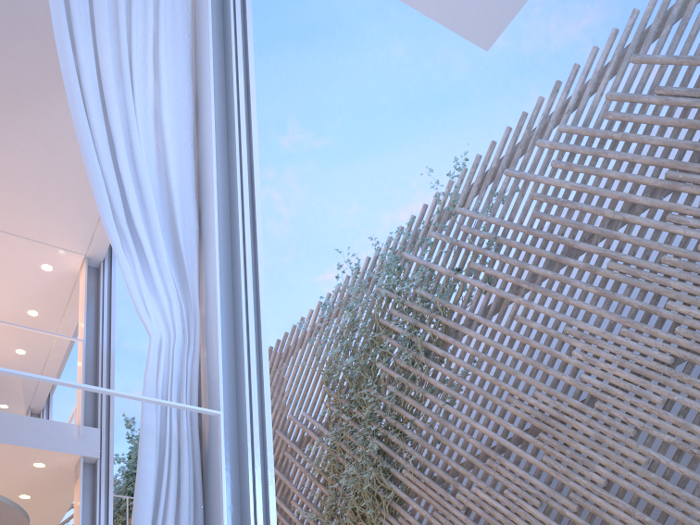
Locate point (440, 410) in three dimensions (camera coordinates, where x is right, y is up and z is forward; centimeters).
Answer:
(50, -77, 427)

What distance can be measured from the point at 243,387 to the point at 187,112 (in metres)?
1.04

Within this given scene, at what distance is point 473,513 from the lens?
562 centimetres

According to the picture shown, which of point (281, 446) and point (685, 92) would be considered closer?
point (685, 92)

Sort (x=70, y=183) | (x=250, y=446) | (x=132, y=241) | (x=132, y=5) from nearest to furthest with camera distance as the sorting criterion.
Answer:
(x=250, y=446) < (x=132, y=241) < (x=132, y=5) < (x=70, y=183)

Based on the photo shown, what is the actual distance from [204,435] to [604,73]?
9.53 feet

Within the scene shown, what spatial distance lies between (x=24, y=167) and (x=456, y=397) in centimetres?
232

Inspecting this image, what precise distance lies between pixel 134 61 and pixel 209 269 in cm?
78

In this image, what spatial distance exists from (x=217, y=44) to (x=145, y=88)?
338mm

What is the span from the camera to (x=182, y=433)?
2.19 metres

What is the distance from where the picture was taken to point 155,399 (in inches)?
81.6

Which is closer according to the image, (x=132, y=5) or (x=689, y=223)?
(x=132, y=5)

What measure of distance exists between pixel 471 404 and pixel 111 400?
1879 millimetres

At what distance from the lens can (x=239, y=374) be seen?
2347 mm

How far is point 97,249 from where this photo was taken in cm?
450

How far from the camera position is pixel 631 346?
3.31m

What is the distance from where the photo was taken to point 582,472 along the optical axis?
3.24m

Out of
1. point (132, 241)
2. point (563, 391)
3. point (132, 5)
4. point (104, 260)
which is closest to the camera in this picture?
point (132, 241)

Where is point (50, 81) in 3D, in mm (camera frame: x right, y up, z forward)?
(-1218, 670, 3713)

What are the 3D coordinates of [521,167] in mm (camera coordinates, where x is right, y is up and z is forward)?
(892, 455, 4415)

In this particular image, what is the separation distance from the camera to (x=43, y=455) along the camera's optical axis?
12.4ft

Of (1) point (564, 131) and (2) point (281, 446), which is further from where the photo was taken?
(2) point (281, 446)

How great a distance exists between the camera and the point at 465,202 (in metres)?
4.86
